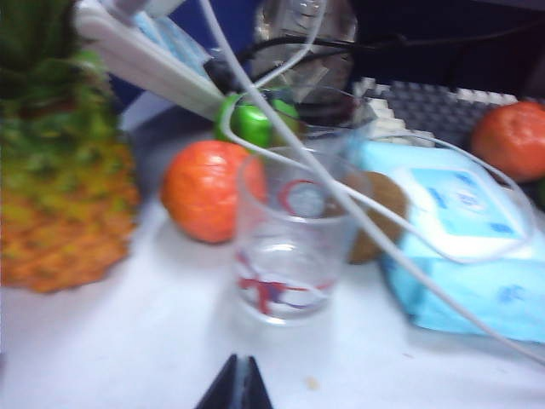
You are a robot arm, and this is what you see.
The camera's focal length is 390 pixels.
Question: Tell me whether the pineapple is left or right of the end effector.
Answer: Left

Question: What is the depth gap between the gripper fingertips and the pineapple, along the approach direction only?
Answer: Roughly 12.2 centimetres

